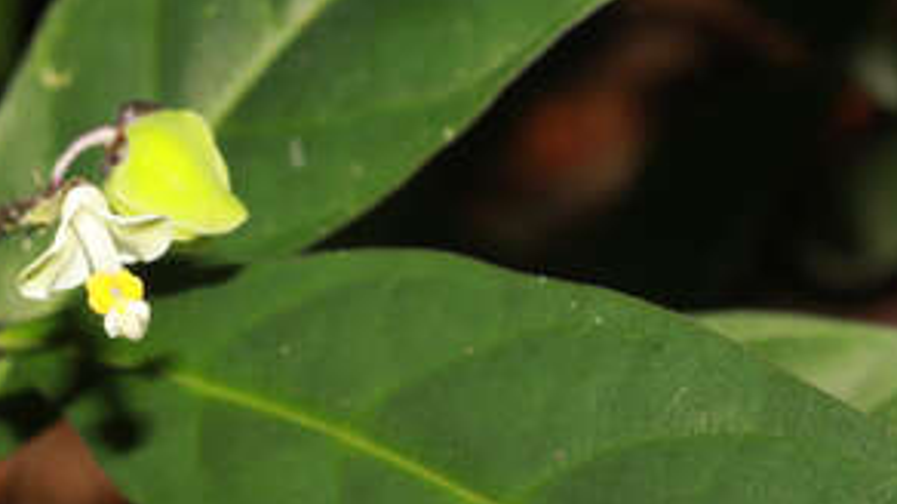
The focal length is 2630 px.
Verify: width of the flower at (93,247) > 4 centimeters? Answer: no
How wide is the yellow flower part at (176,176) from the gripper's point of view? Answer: approximately 1.2 centimeters
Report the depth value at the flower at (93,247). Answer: approximately 28.4 centimeters
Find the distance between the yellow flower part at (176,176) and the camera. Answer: approximately 27.7 centimeters
